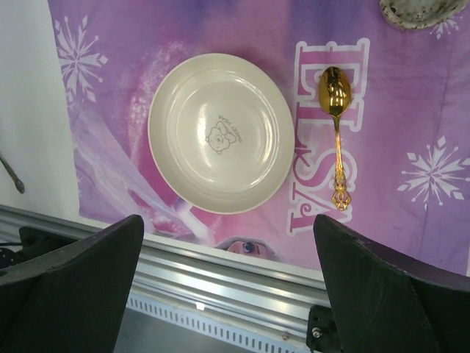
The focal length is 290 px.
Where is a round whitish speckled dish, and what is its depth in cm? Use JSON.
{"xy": [404, 14], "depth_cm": 27.1}
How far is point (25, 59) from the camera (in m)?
0.480
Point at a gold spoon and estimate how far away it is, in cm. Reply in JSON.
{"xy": [335, 87], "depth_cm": 29.3}
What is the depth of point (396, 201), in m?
0.316
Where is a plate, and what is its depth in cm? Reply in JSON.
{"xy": [222, 139], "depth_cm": 37.6}
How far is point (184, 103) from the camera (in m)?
0.376
